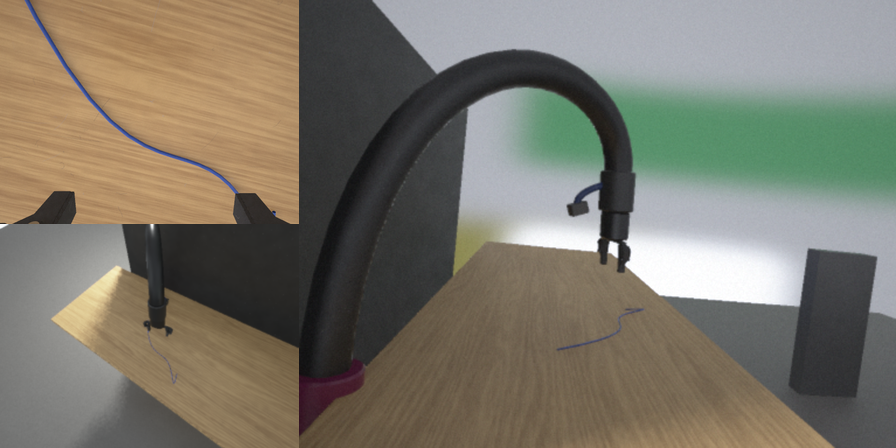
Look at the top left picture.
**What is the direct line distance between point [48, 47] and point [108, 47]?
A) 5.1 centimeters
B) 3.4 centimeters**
A) 5.1 centimeters

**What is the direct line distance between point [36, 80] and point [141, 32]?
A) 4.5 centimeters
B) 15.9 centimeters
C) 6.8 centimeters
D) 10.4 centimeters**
D) 10.4 centimeters

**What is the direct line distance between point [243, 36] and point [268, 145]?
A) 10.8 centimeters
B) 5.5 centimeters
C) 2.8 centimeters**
A) 10.8 centimeters

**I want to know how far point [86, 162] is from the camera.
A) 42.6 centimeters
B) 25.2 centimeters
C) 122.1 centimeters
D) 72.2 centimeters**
B) 25.2 centimeters

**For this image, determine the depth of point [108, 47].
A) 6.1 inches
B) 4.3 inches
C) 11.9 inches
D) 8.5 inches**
D) 8.5 inches

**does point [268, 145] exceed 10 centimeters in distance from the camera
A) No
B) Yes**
B) Yes

